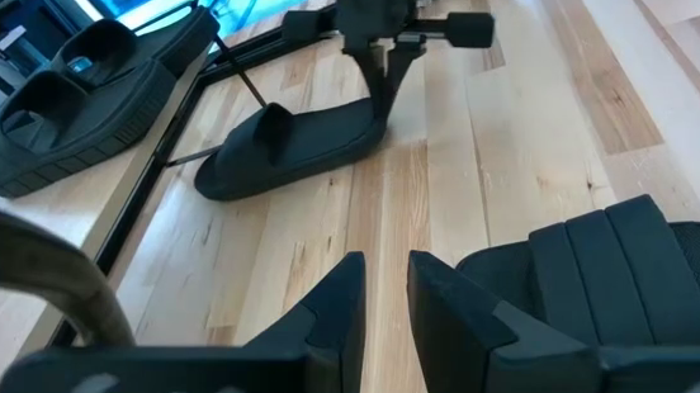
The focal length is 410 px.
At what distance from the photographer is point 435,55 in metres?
0.498

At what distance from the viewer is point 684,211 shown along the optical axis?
0.260 meters

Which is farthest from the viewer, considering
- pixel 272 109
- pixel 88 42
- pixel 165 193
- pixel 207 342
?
pixel 165 193

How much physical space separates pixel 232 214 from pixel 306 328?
423 mm

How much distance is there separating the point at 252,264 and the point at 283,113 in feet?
0.671

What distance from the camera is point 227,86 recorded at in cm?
71.3

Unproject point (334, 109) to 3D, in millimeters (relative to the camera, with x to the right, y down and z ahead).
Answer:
(-19, -104, 492)

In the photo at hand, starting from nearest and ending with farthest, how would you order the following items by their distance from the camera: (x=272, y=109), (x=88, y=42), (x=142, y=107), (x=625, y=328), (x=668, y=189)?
1. (x=625, y=328)
2. (x=668, y=189)
3. (x=142, y=107)
4. (x=88, y=42)
5. (x=272, y=109)

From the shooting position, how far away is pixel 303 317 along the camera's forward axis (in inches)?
2.67

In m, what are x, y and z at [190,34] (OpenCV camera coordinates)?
(-0.138, -0.140, 0.355)

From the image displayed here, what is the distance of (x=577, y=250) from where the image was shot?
0.217 m

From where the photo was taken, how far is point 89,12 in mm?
4263

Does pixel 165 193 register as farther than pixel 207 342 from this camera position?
Yes

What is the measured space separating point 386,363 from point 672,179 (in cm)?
23.3

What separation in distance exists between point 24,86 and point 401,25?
12.95 inches

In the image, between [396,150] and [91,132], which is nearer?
[91,132]

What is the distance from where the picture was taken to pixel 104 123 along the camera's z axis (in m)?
0.311

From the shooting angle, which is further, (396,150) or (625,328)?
(396,150)

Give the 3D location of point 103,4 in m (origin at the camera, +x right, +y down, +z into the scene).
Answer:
(-2.604, -2.027, 4.304)

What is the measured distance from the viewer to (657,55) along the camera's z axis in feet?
1.152

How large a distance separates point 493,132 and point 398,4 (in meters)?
0.145

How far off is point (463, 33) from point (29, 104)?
0.381 m

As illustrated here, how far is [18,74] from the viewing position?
3302 mm
